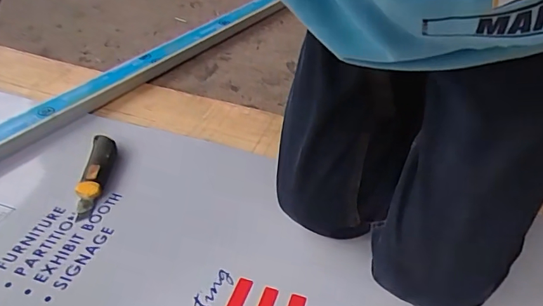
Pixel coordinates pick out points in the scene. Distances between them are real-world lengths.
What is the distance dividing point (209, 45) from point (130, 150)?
1.306 ft

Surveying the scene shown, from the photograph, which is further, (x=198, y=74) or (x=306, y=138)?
(x=198, y=74)

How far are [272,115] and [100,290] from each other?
1.281 ft

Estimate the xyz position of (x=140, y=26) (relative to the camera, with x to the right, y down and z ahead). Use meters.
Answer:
(-0.304, -0.292, 1.061)

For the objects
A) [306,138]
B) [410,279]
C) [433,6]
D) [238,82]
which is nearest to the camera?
[433,6]

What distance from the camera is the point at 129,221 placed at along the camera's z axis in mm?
593

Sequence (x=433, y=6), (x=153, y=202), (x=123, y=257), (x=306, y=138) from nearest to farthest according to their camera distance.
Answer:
(x=433, y=6)
(x=306, y=138)
(x=123, y=257)
(x=153, y=202)

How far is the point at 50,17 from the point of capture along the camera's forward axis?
3.538 ft

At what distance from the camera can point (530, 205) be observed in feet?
1.37

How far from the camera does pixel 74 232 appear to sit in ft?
1.83

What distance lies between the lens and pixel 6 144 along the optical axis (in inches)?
25.94

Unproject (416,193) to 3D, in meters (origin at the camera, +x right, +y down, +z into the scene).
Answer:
(0.139, 0.039, 0.439)

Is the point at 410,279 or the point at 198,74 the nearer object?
the point at 410,279

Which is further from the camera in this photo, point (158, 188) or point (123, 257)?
point (158, 188)

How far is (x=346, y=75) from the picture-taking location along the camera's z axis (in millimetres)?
461

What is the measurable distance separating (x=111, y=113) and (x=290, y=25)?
52.2 cm

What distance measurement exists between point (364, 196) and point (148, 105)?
44.6 cm

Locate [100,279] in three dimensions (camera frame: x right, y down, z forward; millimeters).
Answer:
(-201, 149, 537)

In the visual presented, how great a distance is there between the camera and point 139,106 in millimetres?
792

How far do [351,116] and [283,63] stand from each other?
0.49m

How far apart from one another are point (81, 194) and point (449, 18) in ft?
1.66

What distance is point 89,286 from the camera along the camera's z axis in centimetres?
52.5

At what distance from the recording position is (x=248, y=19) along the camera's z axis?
109.5 cm
